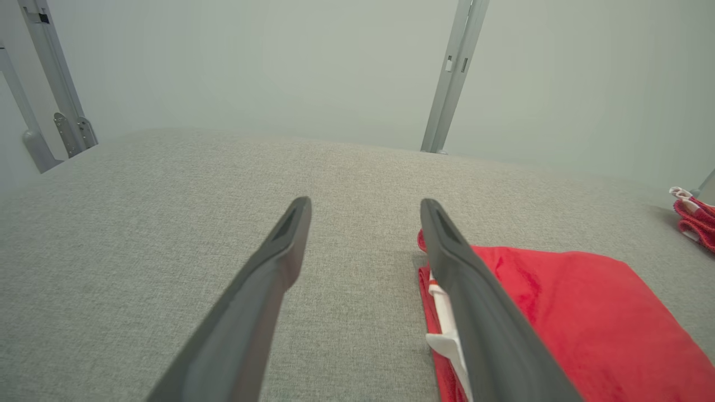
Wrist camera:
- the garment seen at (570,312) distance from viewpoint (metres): 0.191
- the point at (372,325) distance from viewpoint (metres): 0.199
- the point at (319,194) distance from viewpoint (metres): 0.318
